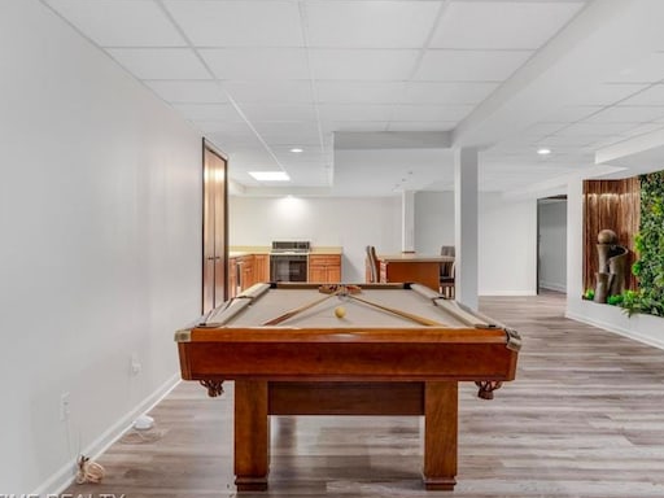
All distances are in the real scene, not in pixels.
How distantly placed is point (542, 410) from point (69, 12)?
12.7 feet

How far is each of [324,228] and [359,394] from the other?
29.3 ft

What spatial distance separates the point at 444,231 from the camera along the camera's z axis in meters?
10.8

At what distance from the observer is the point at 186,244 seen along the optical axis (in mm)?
4561

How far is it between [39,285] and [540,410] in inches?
131

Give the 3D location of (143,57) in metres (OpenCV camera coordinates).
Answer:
(-1.15, -1.16, 3.01)

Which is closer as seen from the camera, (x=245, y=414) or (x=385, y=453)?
(x=245, y=414)

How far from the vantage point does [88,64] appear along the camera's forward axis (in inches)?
109

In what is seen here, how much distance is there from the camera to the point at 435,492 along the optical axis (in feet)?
7.98

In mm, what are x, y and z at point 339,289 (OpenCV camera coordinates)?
(52, 295, 3588)

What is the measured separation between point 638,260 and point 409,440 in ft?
18.2

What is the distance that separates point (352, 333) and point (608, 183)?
7.08 metres

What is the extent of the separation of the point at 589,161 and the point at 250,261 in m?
6.48

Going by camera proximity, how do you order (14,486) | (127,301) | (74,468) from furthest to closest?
1. (127,301)
2. (74,468)
3. (14,486)

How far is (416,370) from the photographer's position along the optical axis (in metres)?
2.06

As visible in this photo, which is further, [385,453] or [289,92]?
[289,92]

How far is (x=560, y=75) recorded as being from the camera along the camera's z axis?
2872 millimetres

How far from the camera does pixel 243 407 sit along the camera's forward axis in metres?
2.42

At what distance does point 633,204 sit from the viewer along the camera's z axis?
7061 mm

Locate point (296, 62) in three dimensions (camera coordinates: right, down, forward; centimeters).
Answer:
(-22, -117, 310)

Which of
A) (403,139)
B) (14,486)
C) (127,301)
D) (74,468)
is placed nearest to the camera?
(14,486)

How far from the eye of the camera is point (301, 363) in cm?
205

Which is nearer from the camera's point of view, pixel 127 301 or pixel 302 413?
pixel 302 413
